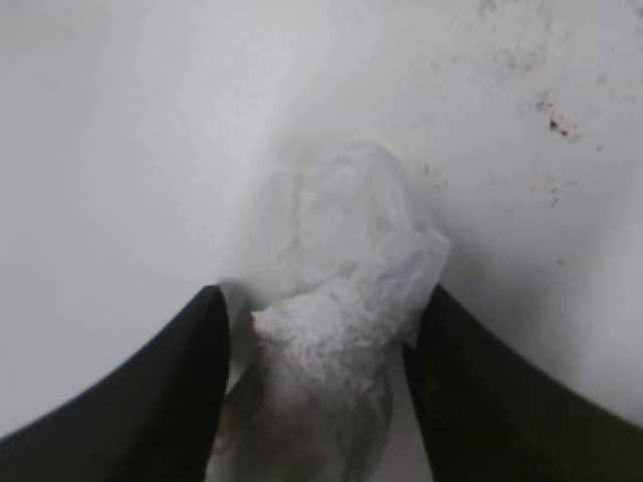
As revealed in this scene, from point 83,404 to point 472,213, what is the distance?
8.7 cm

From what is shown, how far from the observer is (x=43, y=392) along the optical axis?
130 millimetres

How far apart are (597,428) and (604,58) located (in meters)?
0.08

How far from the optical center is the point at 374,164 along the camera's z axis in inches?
4.24

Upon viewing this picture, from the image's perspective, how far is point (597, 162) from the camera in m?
0.11

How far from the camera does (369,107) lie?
0.11 metres

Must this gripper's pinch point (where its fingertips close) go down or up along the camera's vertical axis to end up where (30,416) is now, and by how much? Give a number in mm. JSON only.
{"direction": "down", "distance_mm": 26}

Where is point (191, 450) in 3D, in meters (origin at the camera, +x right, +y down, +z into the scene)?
(-0.024, 0.042, 0.091)

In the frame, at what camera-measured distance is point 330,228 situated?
0.11m

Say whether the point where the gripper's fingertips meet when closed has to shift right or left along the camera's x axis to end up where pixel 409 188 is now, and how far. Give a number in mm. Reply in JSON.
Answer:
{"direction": "right", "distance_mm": 20}

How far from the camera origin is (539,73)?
110 millimetres

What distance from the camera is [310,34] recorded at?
111 millimetres

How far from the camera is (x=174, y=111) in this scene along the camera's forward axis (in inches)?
4.54

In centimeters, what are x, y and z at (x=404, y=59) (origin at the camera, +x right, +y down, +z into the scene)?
(1.8, -3.6, 11.1)

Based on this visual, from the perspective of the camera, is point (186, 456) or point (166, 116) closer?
point (186, 456)

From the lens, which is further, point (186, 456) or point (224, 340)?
point (224, 340)

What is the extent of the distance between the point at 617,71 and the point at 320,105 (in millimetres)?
65

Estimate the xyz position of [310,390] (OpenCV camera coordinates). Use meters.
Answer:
(-0.003, 0.033, 0.098)

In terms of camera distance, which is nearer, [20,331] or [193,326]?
[193,326]

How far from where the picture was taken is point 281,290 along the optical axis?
0.11m

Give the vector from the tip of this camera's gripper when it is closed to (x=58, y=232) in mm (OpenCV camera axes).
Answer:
(-64, -23, 1)

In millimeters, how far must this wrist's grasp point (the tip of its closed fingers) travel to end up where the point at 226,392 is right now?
30

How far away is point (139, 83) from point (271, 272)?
2.10 inches

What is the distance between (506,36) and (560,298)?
62 mm

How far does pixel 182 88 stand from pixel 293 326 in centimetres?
6.0
